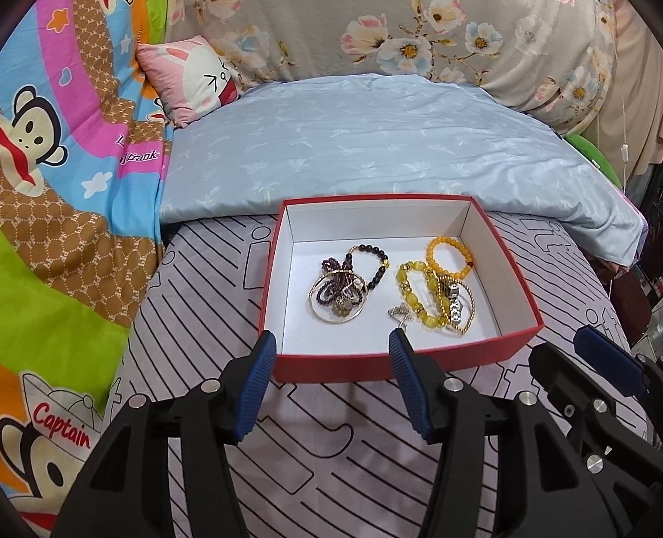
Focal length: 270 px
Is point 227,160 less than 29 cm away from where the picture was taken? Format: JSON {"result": false}
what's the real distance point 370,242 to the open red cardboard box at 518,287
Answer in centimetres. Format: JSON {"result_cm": 18}
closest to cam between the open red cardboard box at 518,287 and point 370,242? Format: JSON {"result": "open red cardboard box at 518,287"}
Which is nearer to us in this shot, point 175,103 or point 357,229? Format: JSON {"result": "point 357,229"}
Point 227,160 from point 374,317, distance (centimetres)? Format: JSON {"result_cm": 38}
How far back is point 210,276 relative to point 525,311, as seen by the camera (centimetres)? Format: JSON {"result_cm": 11}
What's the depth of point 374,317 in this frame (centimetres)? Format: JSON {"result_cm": 26}
